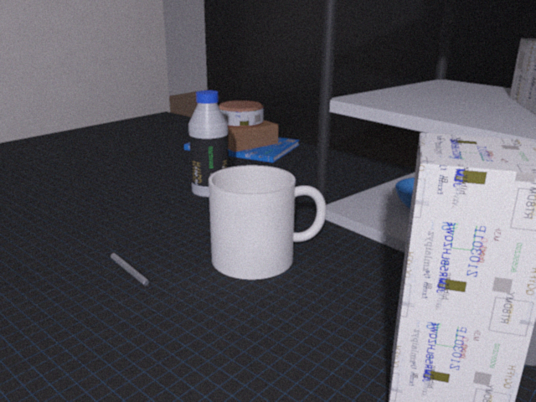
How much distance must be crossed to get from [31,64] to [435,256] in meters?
0.949

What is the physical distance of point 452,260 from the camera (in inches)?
11.00

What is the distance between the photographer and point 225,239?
498 millimetres

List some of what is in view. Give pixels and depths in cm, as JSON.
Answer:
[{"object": "mug", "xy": [256, 220], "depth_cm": 48.2}, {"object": "can", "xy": [242, 113], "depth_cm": 89.2}]

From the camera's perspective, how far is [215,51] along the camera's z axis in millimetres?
1308

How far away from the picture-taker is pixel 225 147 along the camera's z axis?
0.706m

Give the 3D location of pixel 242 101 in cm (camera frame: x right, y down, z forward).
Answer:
(-4.9, -19.1, 95.4)

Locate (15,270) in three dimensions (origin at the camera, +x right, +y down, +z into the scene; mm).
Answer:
(-264, 73, 518)

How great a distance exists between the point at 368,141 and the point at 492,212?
831 millimetres

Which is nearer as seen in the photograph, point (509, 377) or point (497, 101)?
point (509, 377)

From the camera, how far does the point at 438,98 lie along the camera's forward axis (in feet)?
1.985

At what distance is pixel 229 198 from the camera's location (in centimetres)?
47.8

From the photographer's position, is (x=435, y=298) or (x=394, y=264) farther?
(x=394, y=264)

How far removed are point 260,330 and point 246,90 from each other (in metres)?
0.934

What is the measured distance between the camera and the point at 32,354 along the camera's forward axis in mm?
397

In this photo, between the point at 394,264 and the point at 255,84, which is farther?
the point at 255,84

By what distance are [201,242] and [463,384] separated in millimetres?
346

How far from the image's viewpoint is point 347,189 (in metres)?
0.748
